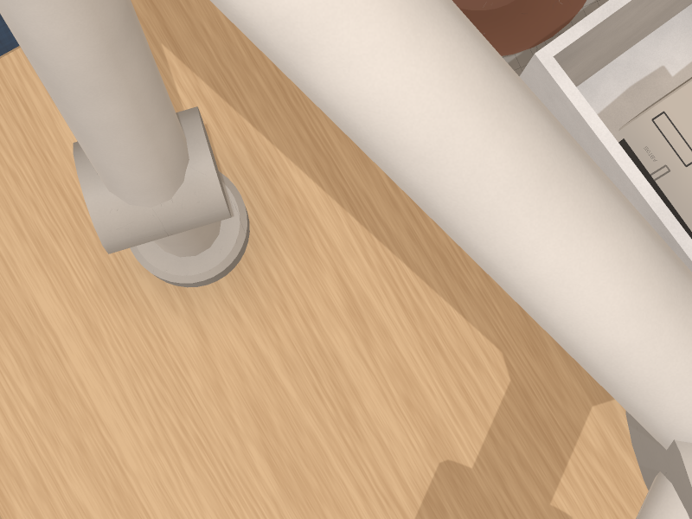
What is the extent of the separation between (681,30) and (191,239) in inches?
13.15

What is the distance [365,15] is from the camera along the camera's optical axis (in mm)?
262

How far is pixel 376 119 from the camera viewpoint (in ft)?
0.910

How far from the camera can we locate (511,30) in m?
0.720

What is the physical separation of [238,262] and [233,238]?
1.23 inches

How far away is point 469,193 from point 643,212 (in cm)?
24.4

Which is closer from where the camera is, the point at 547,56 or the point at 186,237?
the point at 547,56

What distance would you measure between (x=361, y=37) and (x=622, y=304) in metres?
0.103

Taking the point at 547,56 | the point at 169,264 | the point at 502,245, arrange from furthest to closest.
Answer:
the point at 169,264, the point at 547,56, the point at 502,245

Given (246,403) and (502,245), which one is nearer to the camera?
(502,245)

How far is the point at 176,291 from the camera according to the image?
711mm

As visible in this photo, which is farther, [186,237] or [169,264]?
[169,264]

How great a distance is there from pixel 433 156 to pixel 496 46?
452mm

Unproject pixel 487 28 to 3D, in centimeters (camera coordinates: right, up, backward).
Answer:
(8.6, 14.0, -72.2)

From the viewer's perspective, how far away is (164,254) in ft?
2.223

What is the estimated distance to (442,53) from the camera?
27.3 cm

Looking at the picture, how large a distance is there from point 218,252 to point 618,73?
0.267m

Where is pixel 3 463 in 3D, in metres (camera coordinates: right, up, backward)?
(-0.200, -0.119, -0.697)

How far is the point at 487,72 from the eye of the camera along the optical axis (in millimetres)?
282

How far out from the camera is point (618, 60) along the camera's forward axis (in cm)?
73.0

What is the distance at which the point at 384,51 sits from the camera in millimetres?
267

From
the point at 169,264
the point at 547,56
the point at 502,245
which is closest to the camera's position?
the point at 502,245

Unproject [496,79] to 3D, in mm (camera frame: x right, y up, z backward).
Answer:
(36, 43, -284)
